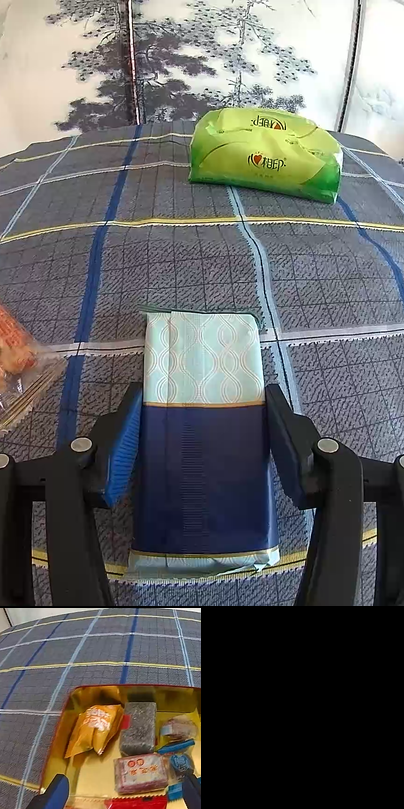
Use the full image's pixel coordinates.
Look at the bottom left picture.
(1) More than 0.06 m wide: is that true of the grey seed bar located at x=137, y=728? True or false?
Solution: false
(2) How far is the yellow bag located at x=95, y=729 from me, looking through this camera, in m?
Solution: 0.188 m
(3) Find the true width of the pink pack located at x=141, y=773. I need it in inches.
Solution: 2.0 in
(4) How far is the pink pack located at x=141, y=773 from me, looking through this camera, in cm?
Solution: 17.1 cm
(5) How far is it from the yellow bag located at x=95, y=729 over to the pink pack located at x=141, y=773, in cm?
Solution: 6.4 cm
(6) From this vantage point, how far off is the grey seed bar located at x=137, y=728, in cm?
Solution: 19.4 cm
